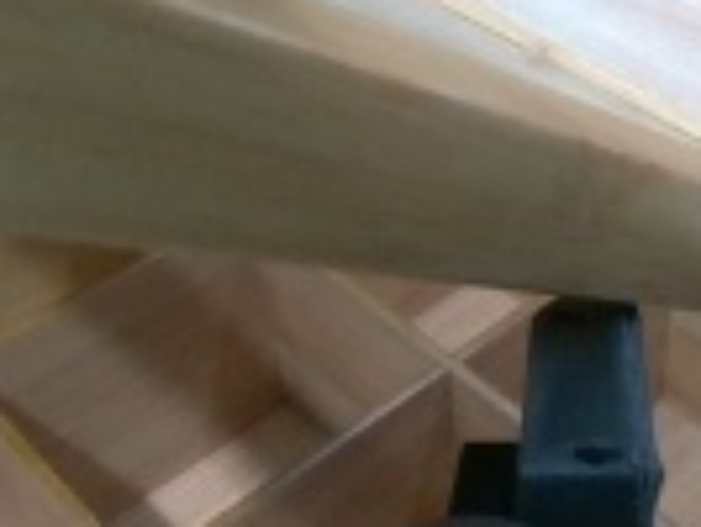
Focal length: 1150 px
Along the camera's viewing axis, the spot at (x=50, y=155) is 6.7 cm out.
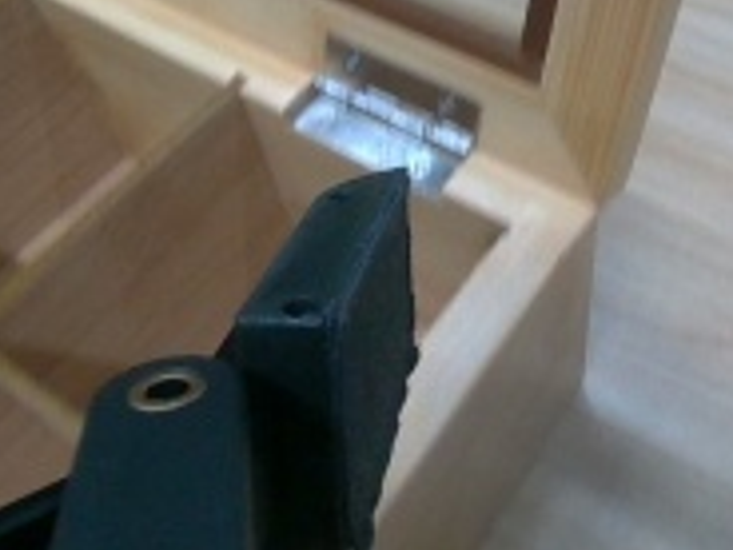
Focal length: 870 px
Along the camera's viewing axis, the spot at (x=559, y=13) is 14.3 cm out.
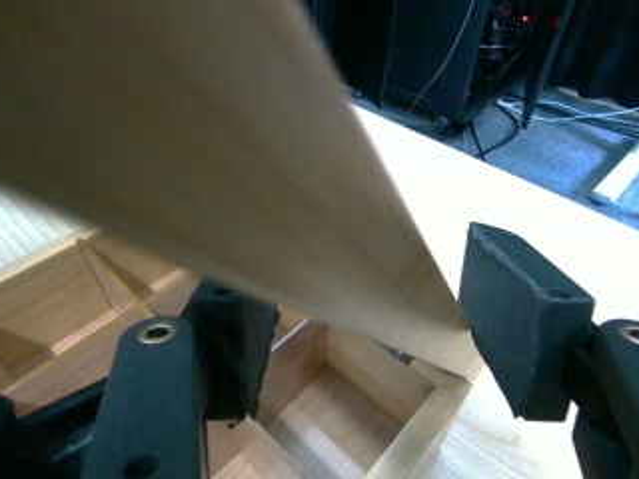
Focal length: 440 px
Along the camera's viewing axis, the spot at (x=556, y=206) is 40.4 cm out.
